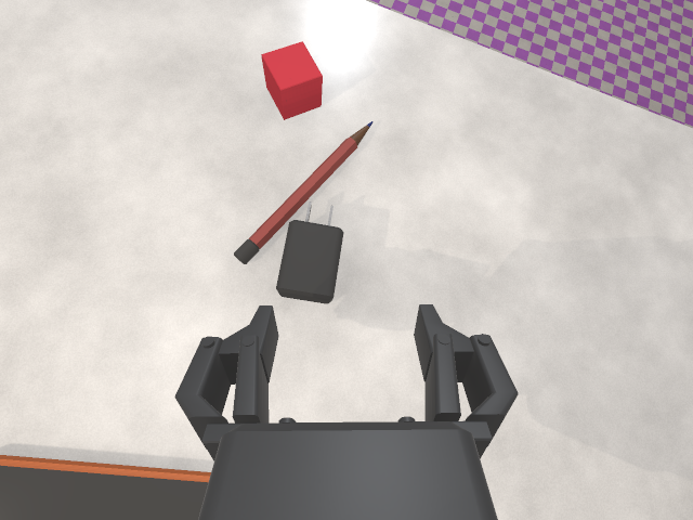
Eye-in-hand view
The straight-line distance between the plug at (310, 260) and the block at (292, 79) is 108 millimeters.
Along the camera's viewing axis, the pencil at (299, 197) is 196 millimeters out.
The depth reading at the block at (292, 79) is 194 millimeters.
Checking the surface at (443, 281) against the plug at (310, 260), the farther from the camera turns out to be the surface at (443, 281).
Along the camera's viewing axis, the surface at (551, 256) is 215 millimeters out.
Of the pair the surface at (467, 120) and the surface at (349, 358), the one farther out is the surface at (467, 120).
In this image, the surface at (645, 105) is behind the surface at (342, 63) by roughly 882 millimeters.
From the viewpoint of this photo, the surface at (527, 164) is 230 millimeters away.
